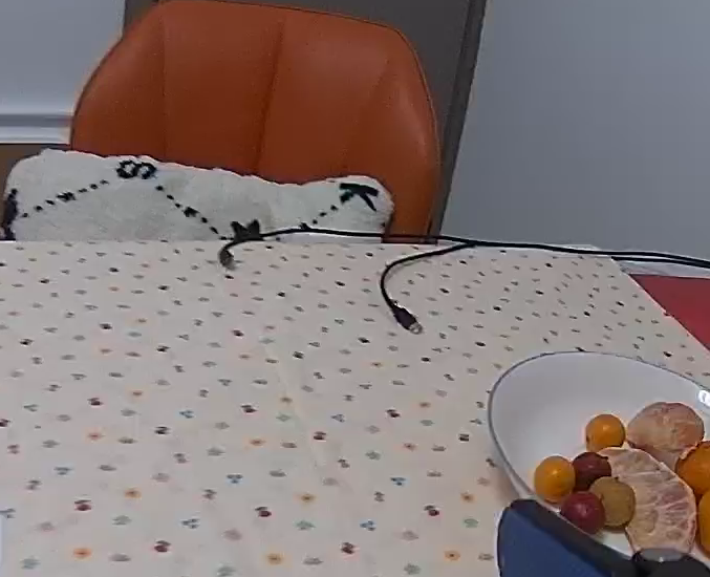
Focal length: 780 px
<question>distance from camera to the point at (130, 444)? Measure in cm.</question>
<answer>~39.6 cm</answer>
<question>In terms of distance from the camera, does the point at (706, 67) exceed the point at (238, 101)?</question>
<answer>yes</answer>
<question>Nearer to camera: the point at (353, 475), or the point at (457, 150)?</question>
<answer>the point at (353, 475)</answer>
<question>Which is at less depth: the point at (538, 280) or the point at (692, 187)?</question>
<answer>the point at (538, 280)</answer>
